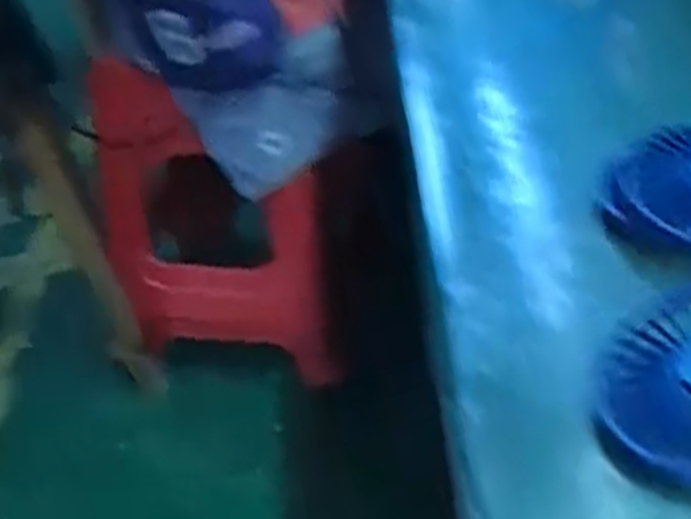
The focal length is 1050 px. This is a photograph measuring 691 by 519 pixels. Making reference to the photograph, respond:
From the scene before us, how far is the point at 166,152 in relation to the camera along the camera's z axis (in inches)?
47.71

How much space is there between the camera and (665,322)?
1.435 ft

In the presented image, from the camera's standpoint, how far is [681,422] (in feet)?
1.291

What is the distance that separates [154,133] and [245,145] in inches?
4.50

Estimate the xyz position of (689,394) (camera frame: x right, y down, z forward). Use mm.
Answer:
(130, 51, 396)

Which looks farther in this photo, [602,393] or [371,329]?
[371,329]

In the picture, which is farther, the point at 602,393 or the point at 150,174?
the point at 150,174

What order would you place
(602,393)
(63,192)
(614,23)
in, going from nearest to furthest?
(602,393) → (614,23) → (63,192)

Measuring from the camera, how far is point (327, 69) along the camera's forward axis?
1.261m

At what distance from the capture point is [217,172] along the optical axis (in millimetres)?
1249

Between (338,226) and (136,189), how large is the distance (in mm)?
267

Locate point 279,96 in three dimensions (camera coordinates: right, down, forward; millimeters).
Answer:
(-77, -190, 1243)

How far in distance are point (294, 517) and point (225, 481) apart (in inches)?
4.58

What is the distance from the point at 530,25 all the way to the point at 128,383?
78.8 cm

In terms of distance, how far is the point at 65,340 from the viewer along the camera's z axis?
141.2 cm

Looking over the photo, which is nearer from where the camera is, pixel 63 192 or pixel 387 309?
pixel 63 192

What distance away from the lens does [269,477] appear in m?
1.364

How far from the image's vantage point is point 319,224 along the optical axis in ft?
4.373

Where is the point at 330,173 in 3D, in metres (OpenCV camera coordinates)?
(-0.019, -0.105, 1.302)

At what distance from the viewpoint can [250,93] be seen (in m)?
1.218

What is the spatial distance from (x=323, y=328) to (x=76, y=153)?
420mm

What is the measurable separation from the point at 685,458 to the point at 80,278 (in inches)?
41.70

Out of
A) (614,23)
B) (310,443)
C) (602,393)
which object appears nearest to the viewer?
(602,393)
